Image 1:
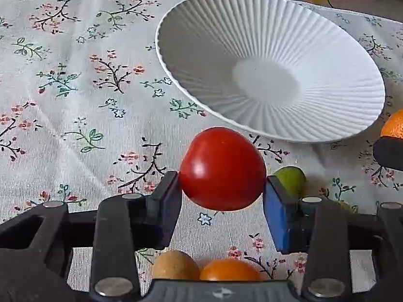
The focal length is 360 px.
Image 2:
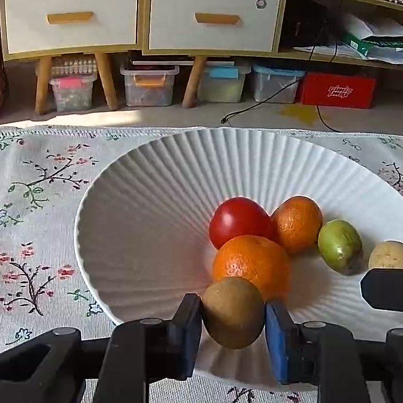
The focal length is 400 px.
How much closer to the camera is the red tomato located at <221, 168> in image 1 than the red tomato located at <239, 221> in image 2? 0.085 meters
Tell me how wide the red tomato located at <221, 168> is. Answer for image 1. approx. 0.034 meters
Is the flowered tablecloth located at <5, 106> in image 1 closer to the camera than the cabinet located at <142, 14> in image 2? yes
